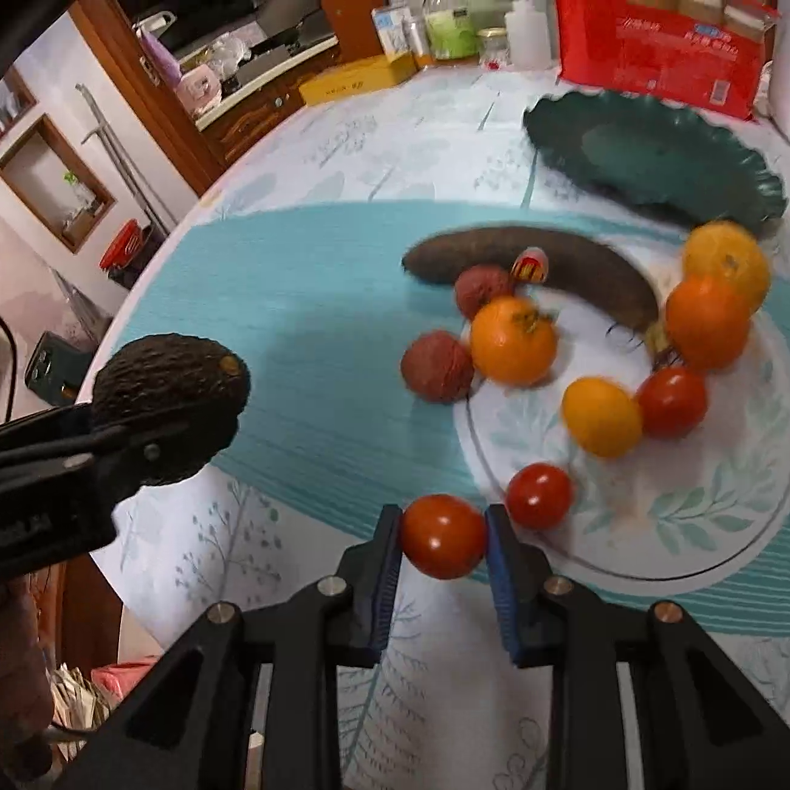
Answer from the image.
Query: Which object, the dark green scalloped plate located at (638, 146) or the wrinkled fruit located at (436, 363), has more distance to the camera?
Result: dark green scalloped plate
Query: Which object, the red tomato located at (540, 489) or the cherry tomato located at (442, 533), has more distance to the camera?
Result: red tomato
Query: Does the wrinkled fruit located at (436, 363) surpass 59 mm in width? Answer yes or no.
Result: no
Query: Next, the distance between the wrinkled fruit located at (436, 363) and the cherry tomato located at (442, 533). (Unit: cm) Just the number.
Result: 7.6
